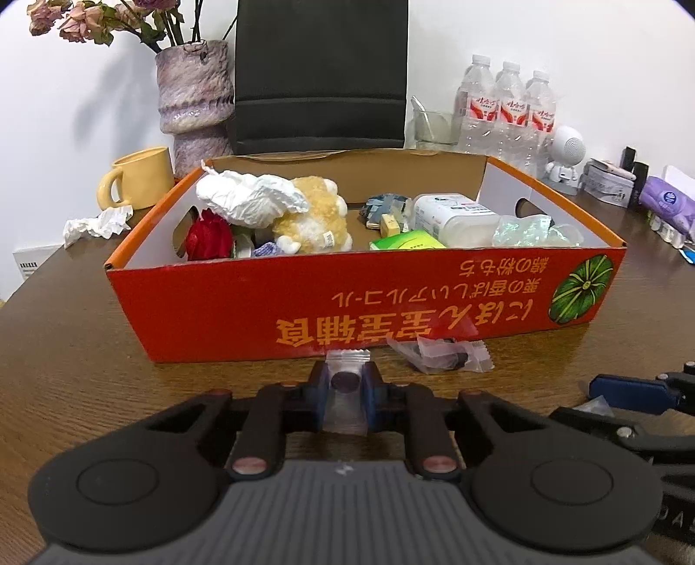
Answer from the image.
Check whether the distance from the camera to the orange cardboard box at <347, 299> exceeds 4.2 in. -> yes
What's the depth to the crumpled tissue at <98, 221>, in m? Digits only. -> 0.337
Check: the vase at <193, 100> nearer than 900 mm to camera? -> yes
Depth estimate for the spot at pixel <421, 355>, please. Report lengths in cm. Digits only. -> 17.4
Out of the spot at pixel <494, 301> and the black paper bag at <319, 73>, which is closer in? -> spot at pixel <494, 301>
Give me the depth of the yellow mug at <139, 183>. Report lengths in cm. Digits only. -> 38.4
